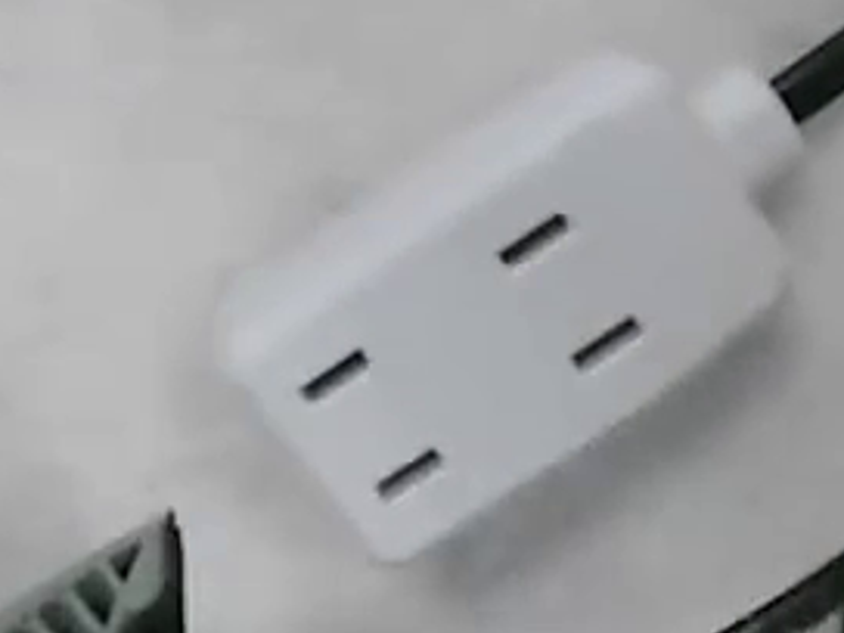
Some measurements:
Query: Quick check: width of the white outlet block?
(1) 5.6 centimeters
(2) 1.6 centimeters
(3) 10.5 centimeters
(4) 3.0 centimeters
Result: (4)
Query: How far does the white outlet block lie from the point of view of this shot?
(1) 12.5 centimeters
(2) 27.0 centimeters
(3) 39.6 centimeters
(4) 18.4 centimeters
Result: (1)
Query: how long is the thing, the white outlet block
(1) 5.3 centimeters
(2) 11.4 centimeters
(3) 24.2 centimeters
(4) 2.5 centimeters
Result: (1)
